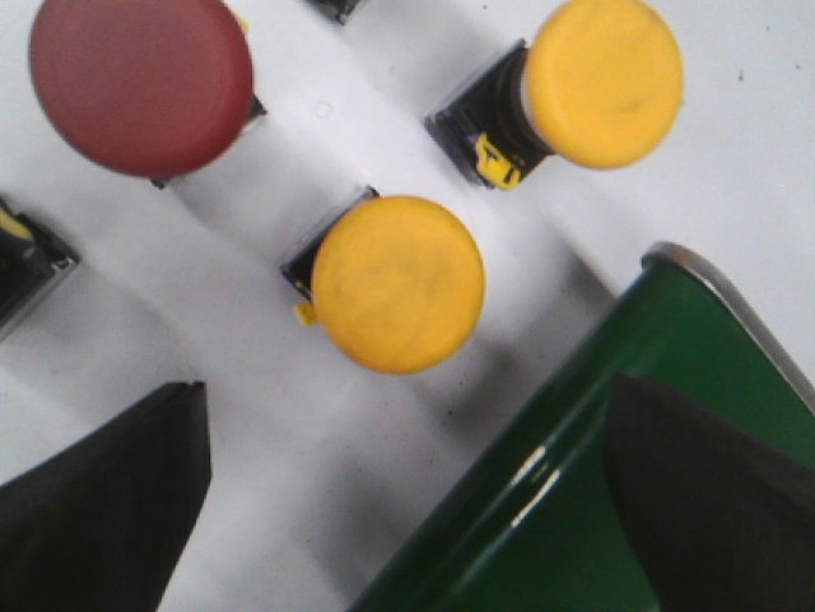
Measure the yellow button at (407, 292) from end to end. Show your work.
True size ≈ 3.8 cm
Edge pixels: (337, 222), (460, 345)
Apparent size = √((460 − 337)² + (345 − 222)²) = 174 px
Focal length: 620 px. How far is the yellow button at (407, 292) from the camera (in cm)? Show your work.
Distance from the camera = focal length × true size / apparent size = 620 × 3.8 / 174 = 13.5 cm
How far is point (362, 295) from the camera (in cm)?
13.1
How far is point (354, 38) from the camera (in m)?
0.20
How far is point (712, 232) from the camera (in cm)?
23.8
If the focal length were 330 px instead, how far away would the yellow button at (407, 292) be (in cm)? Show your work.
Distance from the camera = focal length × true size / apparent size = 330 × 3.8 / 174 = 7.2 cm
